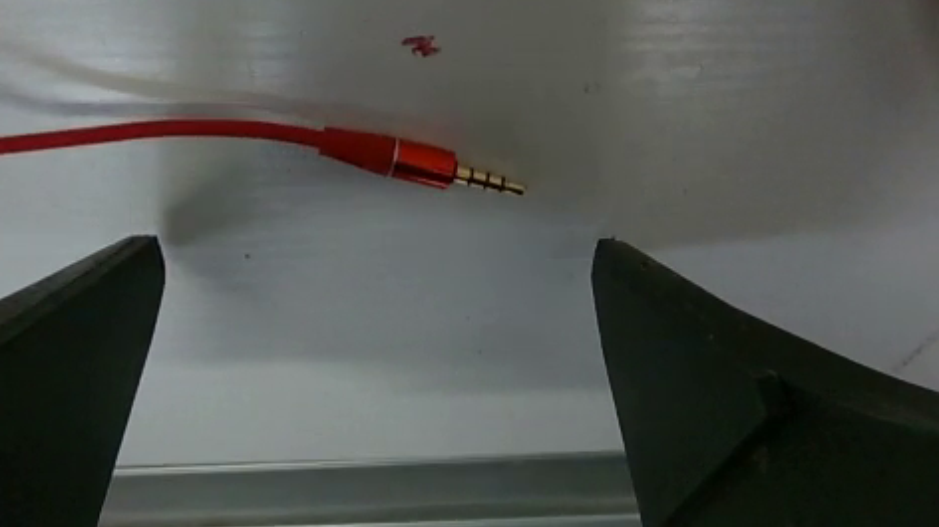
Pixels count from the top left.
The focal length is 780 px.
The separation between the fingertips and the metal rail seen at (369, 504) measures 8.7 centimetres.
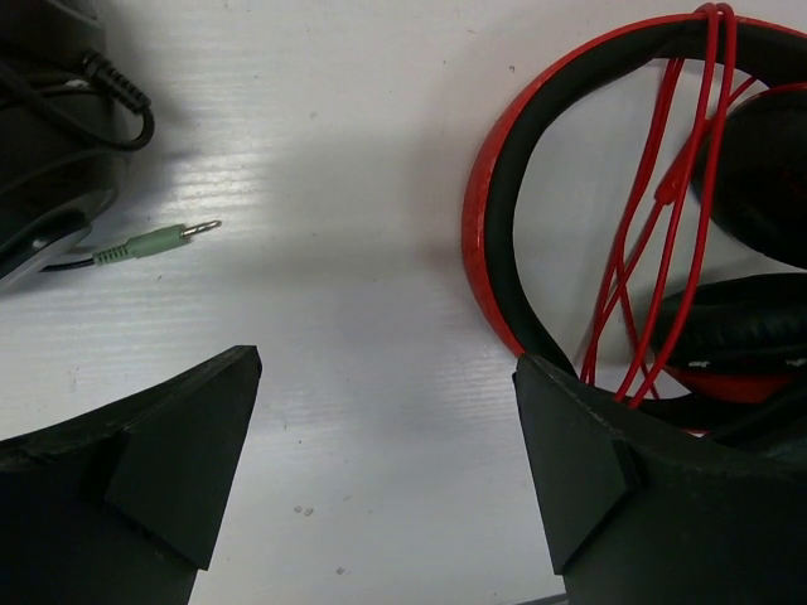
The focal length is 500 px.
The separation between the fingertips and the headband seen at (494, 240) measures 6.8 centimetres.
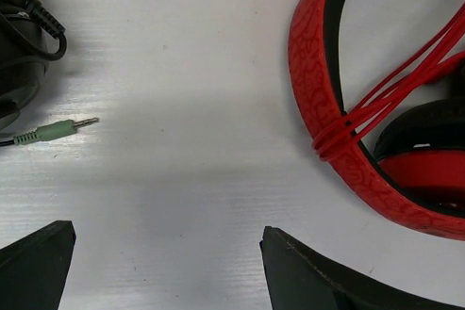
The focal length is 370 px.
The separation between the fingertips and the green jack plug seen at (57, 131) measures 10.0 centimetres.
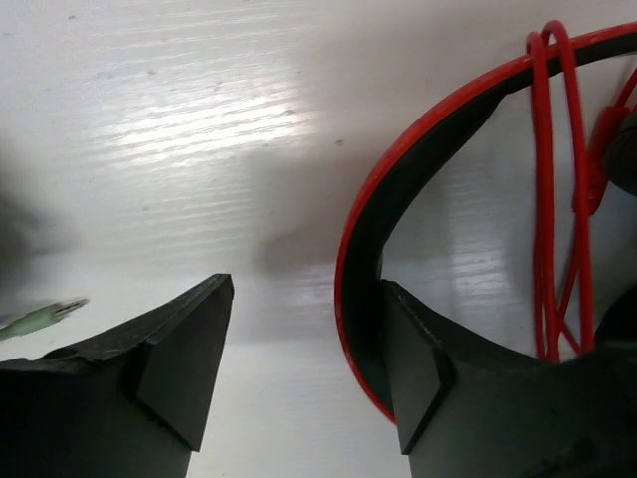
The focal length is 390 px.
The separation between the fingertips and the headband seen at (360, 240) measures 2.9 centimetres.
